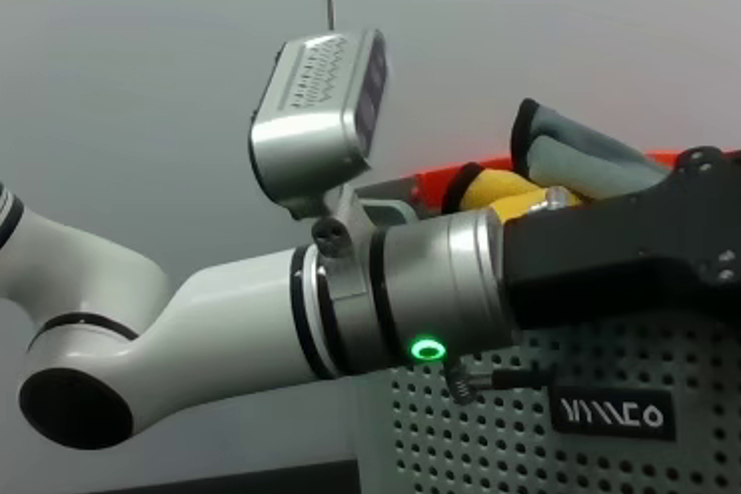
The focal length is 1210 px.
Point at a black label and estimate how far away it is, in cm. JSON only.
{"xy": [626, 413], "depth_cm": 52.6}
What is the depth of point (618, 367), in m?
0.52
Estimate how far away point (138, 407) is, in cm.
50.6
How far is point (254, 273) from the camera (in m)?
0.51
